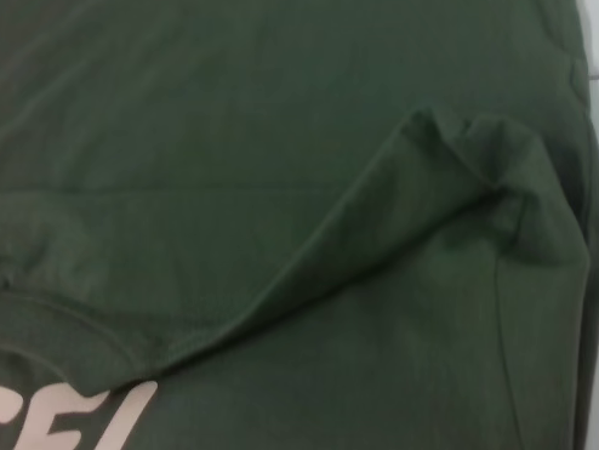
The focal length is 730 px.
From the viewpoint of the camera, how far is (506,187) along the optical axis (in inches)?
9.79

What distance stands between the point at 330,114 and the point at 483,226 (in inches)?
3.66

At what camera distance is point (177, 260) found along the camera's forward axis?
297 mm

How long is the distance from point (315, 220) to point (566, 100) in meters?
0.106

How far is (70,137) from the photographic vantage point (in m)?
0.355

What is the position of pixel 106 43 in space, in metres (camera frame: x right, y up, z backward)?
(-0.100, 0.095, -0.387)

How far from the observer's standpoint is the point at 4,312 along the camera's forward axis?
305 mm

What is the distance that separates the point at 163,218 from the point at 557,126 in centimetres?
16.2

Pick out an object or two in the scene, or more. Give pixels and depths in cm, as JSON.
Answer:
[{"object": "shirt", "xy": [240, 91], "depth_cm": 33.7}]

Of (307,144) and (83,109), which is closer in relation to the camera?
(307,144)

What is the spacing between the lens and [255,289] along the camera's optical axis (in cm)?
27.8

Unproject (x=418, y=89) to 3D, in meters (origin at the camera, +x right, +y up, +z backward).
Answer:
(0.050, 0.057, -0.307)

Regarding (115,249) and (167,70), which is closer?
(115,249)

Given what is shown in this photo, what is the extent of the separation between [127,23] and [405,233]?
21.7 centimetres

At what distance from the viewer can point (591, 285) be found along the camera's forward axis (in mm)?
232

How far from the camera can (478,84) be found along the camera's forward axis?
0.298m

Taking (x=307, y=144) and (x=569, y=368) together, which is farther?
(x=307, y=144)

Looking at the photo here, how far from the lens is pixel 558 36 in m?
0.298
